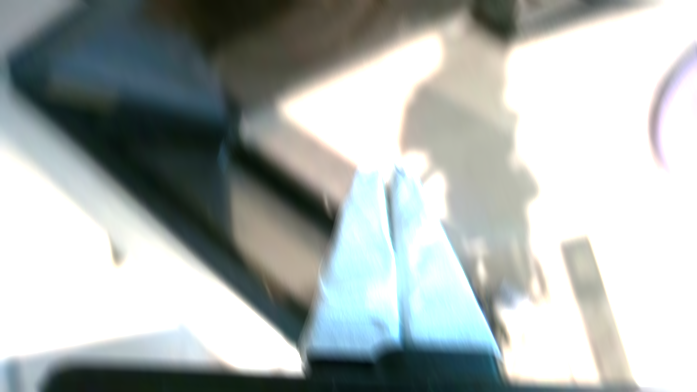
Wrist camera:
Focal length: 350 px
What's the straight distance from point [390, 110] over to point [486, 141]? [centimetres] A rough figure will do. 12 centimetres
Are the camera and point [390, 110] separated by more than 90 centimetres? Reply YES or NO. NO
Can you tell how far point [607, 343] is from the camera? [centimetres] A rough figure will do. 37 centimetres
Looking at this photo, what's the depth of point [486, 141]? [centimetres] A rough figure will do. 40 centimetres
